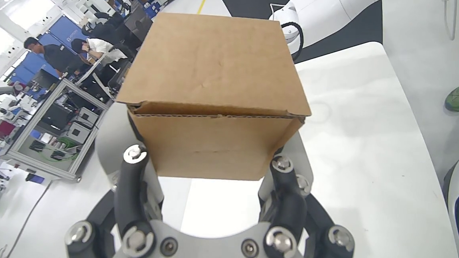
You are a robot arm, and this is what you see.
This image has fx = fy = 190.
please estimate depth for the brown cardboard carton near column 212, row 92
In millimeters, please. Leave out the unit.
83
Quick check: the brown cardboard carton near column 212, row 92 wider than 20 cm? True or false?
False.
